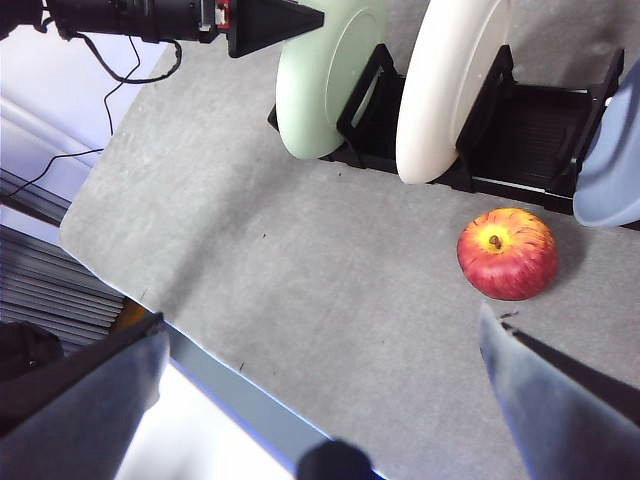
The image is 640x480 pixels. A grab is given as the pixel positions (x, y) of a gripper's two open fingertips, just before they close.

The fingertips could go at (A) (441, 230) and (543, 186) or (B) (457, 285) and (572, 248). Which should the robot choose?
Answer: B

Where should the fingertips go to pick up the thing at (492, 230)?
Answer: [[457, 283], [565, 233]]

